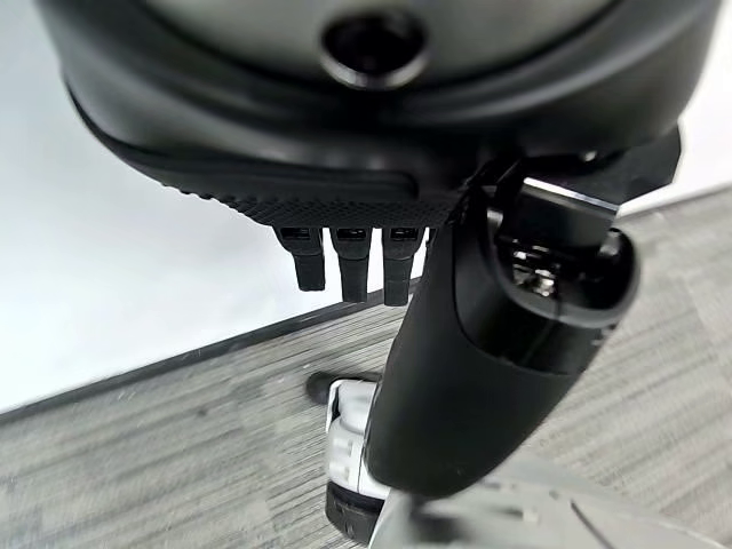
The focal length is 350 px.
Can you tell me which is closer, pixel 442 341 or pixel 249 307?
pixel 442 341

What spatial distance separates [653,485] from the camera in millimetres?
700

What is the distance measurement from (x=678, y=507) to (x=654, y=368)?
0.910ft

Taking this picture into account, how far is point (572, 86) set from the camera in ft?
0.15

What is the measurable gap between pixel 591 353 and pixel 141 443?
0.66 m

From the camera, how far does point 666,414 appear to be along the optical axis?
0.74 metres

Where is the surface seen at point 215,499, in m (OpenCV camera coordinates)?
(-0.258, 0.326, 0.537)

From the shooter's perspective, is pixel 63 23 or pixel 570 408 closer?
pixel 63 23

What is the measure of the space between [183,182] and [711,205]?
1223mm

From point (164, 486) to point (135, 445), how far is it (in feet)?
0.25

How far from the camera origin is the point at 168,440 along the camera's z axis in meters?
0.54

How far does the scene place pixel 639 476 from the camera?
27.48 inches

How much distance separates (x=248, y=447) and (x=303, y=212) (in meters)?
0.58

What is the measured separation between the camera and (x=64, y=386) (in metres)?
0.54

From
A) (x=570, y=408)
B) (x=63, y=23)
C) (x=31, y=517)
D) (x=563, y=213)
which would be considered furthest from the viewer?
(x=570, y=408)

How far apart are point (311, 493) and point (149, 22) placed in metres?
0.65

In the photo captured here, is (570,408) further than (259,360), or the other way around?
(570,408)

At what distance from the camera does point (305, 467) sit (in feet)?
1.88

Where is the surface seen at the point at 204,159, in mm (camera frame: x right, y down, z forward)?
(-29, -21, 57)

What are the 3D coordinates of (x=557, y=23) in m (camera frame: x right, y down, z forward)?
(0.020, -0.031, 0.040)

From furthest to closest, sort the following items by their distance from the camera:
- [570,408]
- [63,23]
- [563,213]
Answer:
[570,408] > [563,213] > [63,23]

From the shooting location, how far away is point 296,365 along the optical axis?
0.60 meters

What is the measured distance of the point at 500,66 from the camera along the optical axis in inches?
1.81
